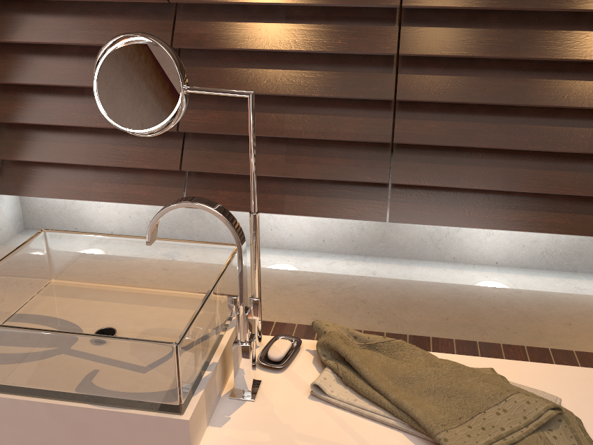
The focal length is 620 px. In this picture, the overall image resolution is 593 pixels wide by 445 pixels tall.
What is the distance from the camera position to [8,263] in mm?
1141

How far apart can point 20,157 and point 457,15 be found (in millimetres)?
2154

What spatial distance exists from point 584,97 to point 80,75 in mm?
2204

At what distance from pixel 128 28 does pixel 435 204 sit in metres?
1.58

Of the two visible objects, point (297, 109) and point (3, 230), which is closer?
point (297, 109)

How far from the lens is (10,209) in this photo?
328 centimetres

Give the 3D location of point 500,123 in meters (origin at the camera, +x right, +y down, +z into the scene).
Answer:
(0.87, -0.42, 2.63)

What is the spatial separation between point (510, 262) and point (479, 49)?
3.53ft

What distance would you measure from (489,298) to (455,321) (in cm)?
26

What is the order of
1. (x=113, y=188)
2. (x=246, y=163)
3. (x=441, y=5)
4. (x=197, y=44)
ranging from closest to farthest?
(x=441, y=5) → (x=197, y=44) → (x=246, y=163) → (x=113, y=188)

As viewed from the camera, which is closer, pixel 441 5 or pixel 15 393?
pixel 15 393

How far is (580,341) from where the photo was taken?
2.31 meters

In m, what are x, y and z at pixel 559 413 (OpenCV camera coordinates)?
(0.42, 0.31, 0.99)

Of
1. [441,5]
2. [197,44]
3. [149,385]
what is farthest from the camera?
[197,44]

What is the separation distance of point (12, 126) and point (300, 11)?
1.56 metres

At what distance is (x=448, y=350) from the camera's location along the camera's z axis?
2.25m

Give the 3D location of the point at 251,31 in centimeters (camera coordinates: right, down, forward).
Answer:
(-19, -82, 265)

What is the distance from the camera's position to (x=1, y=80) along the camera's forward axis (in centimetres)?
291

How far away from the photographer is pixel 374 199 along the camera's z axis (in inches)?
113

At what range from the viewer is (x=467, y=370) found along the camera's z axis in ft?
3.60

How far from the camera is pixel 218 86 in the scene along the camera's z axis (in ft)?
9.01

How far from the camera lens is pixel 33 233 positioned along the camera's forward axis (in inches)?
133

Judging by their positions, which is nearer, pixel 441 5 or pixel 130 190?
pixel 441 5
